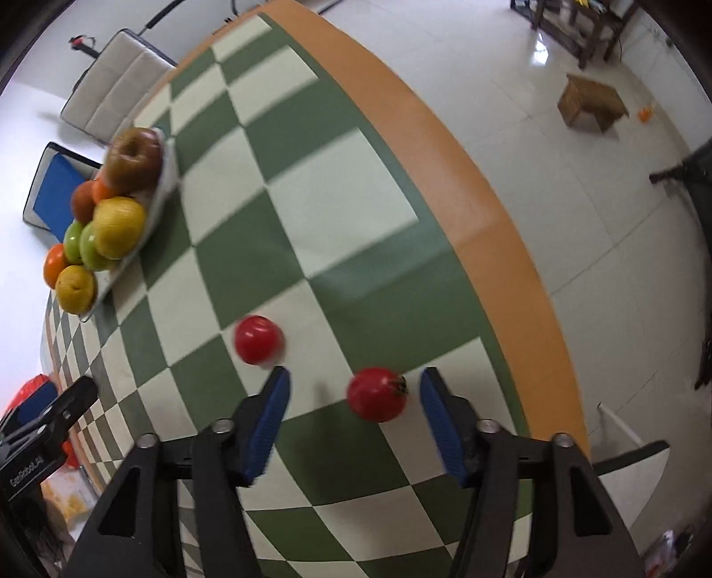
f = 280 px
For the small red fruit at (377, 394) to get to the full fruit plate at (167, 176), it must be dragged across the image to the left.
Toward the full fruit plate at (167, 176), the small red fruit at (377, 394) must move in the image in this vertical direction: up.
